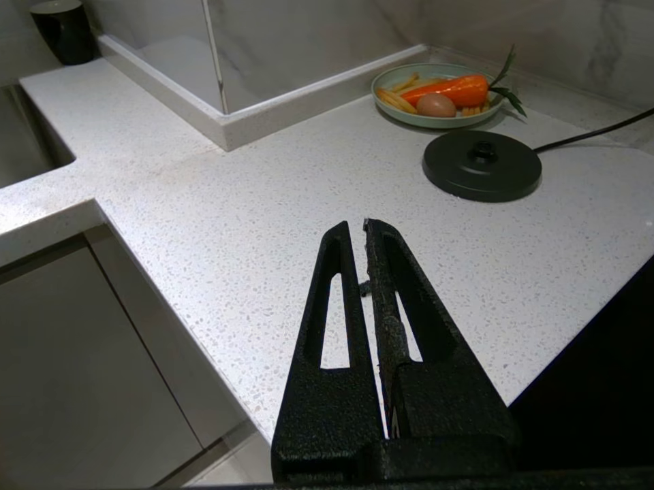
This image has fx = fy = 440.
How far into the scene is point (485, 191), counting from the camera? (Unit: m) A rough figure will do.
0.50 metres
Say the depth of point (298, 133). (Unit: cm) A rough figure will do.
63 centimetres
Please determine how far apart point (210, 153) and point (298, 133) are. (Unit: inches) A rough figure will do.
5 inches
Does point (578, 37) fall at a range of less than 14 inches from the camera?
No
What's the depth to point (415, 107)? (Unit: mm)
642 millimetres
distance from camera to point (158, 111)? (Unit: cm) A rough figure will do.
70 centimetres
